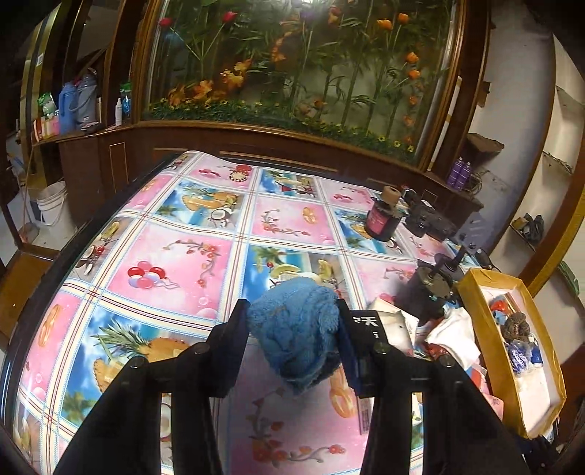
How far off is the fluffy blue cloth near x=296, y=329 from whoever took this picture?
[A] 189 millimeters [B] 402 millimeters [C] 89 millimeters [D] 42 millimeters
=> C
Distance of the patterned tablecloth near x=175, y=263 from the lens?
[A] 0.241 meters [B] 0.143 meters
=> A
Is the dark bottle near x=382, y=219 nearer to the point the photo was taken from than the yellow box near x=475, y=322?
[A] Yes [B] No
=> B
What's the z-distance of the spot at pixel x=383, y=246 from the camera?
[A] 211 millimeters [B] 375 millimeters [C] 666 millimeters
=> B
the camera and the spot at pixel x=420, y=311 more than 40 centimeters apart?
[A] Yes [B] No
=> B
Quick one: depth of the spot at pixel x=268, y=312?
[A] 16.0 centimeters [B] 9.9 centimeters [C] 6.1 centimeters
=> B
